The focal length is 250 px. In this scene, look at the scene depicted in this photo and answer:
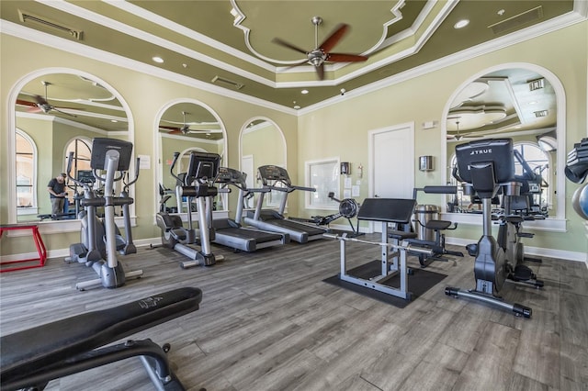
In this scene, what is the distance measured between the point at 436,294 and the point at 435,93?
4306mm

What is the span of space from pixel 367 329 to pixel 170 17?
210 inches

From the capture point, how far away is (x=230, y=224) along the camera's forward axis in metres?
5.39

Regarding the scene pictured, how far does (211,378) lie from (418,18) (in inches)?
220

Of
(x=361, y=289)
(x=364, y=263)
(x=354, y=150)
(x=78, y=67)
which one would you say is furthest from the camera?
(x=354, y=150)

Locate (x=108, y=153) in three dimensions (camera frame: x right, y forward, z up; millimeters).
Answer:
(-2159, 2887, 488)

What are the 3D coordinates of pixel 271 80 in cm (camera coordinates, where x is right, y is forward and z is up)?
(-55, 606, 282)

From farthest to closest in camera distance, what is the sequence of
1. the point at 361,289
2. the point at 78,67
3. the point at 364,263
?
1. the point at 78,67
2. the point at 364,263
3. the point at 361,289

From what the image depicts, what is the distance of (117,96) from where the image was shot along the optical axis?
4.80m

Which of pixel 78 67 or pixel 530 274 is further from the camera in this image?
pixel 78 67

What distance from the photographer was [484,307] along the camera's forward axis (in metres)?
2.26

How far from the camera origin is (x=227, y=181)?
484 cm

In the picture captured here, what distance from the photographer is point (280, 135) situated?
7758 millimetres

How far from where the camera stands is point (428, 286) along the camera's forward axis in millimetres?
2775

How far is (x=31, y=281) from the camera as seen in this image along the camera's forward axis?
3047 millimetres

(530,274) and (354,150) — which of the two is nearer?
(530,274)

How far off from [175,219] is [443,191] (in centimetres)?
454

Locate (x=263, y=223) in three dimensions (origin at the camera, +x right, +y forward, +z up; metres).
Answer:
(-0.66, 5.32, -0.60)

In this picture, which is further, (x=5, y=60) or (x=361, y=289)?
(x=5, y=60)

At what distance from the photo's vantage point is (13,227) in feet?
11.7

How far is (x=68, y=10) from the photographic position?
360 centimetres

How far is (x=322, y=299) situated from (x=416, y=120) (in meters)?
4.64

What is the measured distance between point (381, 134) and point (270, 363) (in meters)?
5.67
